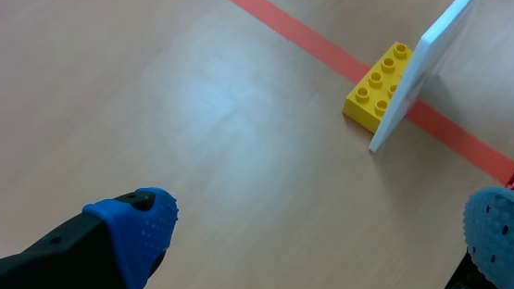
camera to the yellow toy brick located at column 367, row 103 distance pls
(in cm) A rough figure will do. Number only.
25
